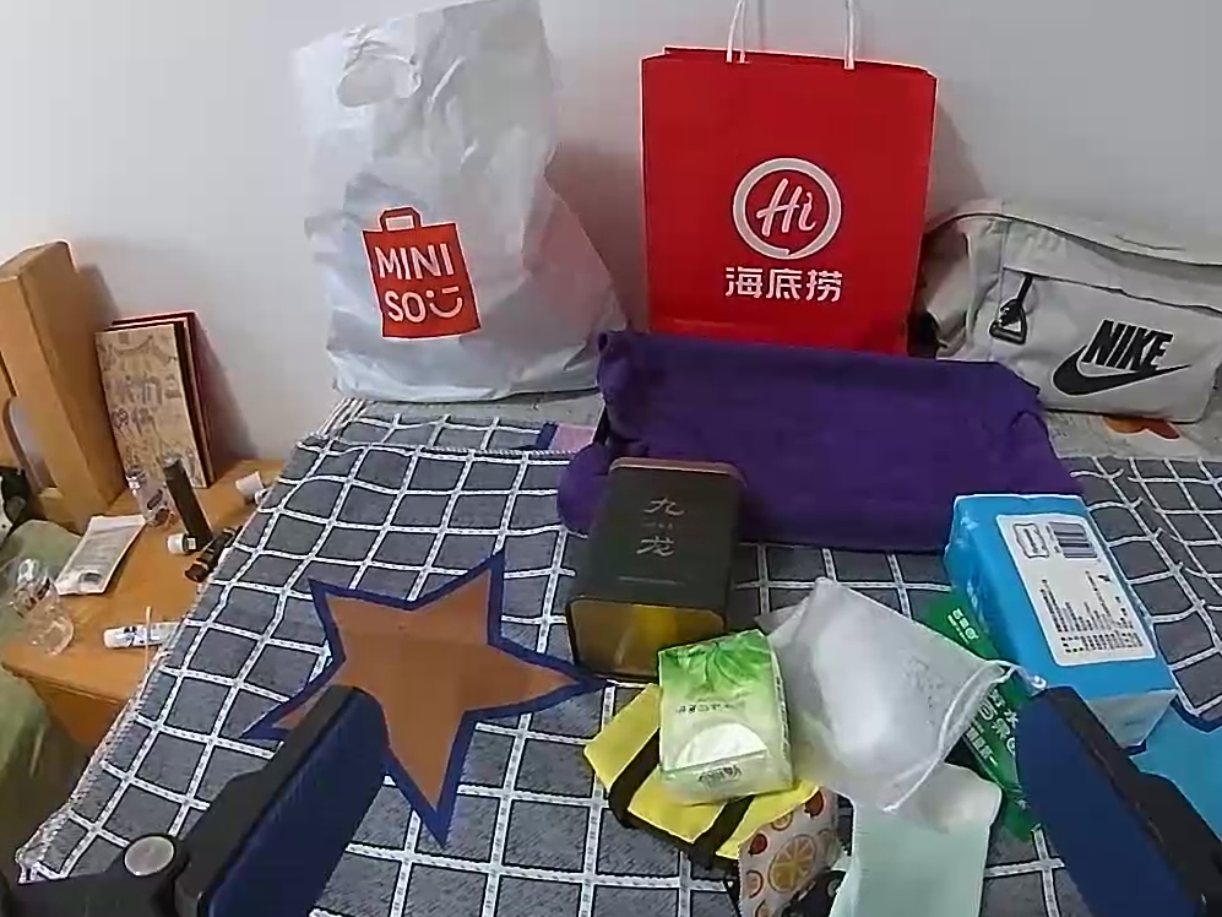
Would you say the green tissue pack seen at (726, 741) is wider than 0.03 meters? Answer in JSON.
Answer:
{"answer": true}
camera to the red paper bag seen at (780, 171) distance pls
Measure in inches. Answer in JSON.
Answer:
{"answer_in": 21.5}
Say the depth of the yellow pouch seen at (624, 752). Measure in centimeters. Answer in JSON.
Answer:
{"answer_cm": 33.0}
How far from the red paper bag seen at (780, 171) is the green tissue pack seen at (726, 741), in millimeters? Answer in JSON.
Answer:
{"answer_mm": 424}
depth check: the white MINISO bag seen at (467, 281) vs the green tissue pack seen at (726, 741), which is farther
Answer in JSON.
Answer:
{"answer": "white MINISO bag"}
